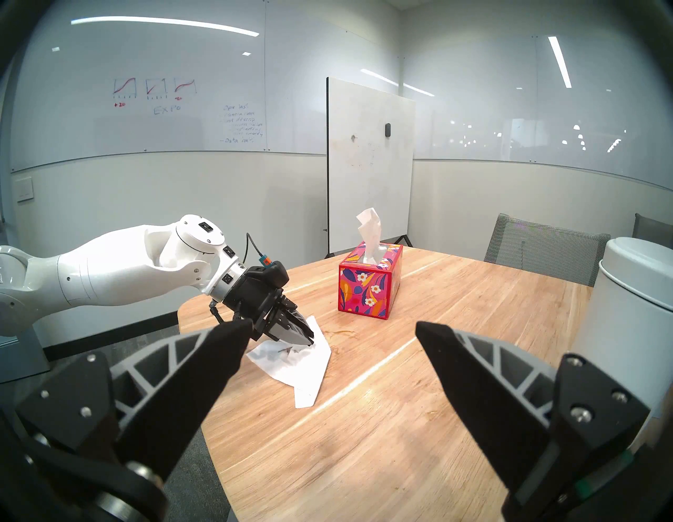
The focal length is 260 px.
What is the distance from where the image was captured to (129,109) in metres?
1.285

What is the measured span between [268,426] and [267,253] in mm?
1918

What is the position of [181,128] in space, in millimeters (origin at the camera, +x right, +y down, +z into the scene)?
(-975, -820, 1514)

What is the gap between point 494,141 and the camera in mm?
2261

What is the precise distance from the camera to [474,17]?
2.005 metres

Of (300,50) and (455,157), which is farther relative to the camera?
(455,157)

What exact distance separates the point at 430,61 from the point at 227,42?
7.001 ft

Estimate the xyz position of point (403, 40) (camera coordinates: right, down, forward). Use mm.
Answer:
(830, -2512, 2637)

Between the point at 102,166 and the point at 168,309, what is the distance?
1.064 meters

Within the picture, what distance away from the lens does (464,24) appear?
6.917 ft

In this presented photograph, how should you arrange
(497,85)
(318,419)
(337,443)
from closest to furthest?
(337,443)
(318,419)
(497,85)

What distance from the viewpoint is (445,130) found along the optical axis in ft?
8.485

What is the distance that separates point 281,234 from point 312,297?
5.254 ft

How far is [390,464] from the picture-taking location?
0.272 meters

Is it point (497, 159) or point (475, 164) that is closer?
point (497, 159)

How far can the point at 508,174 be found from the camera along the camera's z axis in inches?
88.61

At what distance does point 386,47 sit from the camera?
8.217ft

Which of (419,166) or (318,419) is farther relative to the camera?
(419,166)

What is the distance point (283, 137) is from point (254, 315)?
6.376ft

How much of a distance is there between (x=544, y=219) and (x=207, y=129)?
287.1 cm

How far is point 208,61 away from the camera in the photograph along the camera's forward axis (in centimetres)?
149.7

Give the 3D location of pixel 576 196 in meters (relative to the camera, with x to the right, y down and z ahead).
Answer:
(2.098, -0.509, 1.838)

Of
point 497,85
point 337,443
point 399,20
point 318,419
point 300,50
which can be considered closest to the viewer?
point 337,443
